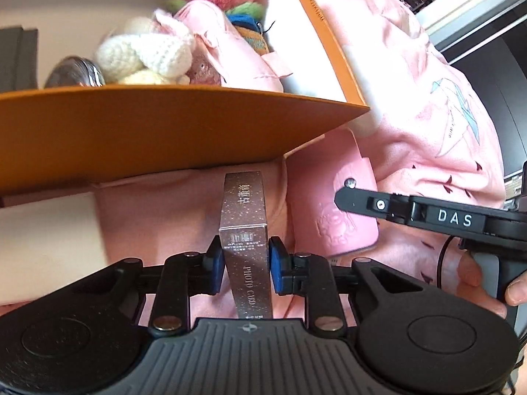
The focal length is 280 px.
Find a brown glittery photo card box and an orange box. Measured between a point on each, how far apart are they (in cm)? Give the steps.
Brown glittery photo card box: pixel (246, 223), depth ≈ 12.9 cm
Orange box: pixel (137, 130), depth ≈ 12.2 cm
Gap across the image ≈ 6.8 cm
Depth gap = 12.9 - 12.2 = 0.7 cm
Distance = √(gap across the image² + depth gap²) = √(6.8² + 0.7²) = 6.8 cm
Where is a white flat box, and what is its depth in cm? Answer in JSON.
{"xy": [23, 248], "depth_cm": 12.4}
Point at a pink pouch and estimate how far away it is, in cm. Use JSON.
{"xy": [233, 49], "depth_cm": 17.5}
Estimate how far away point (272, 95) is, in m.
0.128
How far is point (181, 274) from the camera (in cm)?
8.8
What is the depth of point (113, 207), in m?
0.183
